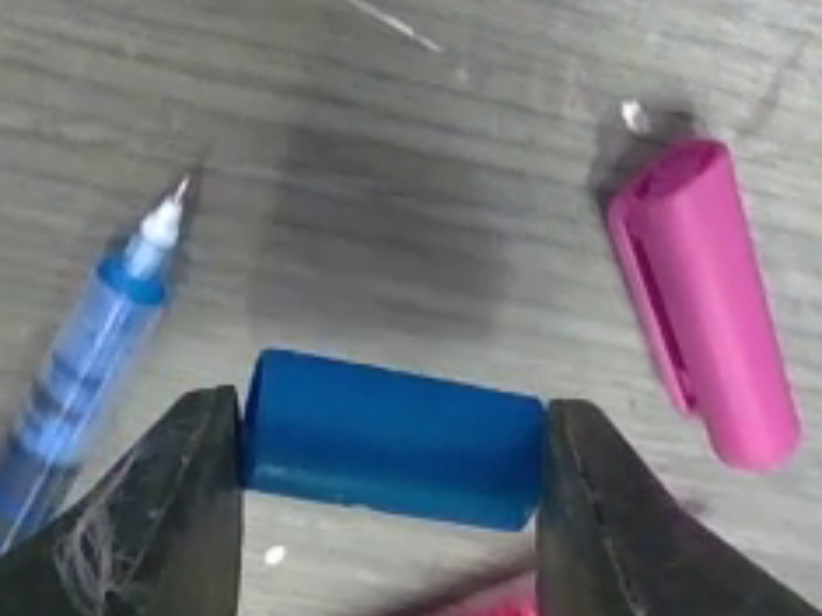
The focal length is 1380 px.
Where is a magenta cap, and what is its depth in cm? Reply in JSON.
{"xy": [683, 250], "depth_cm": 15.0}
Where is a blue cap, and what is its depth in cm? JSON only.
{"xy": [358, 435], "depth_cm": 13.6}
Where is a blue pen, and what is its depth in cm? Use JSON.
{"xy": [99, 341], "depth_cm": 15.3}
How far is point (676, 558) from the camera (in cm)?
9.8
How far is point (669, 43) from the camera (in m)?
0.149
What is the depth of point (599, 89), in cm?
15.1
